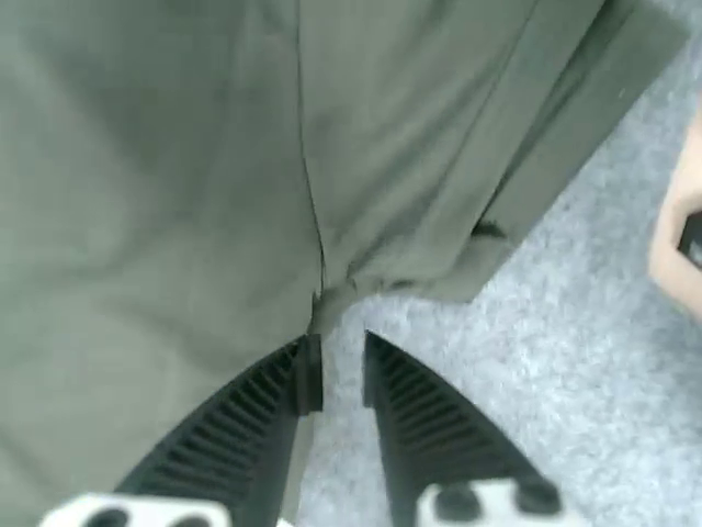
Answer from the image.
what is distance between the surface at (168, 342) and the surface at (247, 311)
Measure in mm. 36 mm
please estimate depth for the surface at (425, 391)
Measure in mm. 107 mm
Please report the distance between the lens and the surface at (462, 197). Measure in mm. 176 mm
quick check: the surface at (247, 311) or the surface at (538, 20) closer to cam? The surface at (538, 20)
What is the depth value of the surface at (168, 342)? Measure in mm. 202 mm
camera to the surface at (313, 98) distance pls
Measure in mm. 172 mm
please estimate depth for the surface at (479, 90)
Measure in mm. 166 mm
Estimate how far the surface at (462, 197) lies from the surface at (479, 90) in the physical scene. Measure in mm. 36 mm
